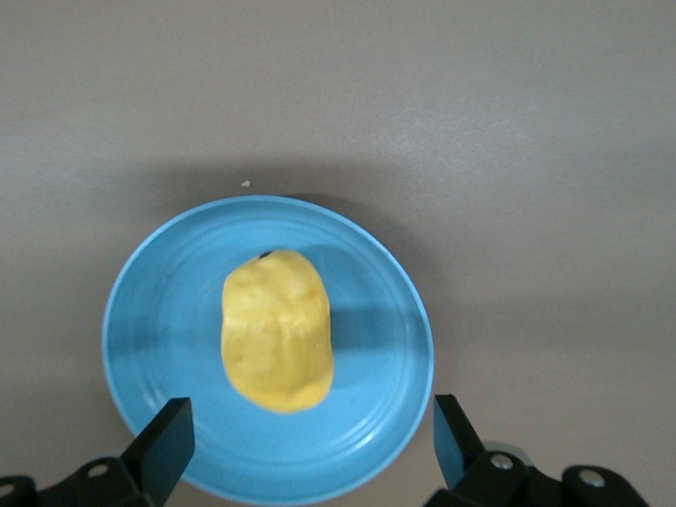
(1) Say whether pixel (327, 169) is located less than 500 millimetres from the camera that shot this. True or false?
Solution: True.
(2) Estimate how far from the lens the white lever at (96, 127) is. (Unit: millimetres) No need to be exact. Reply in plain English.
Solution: This image doesn't seem to have a white lever in it.
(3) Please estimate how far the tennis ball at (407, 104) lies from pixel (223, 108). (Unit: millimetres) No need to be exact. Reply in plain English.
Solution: I can't find the tennis ball in this picture.
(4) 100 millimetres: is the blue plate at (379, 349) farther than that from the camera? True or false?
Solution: True.
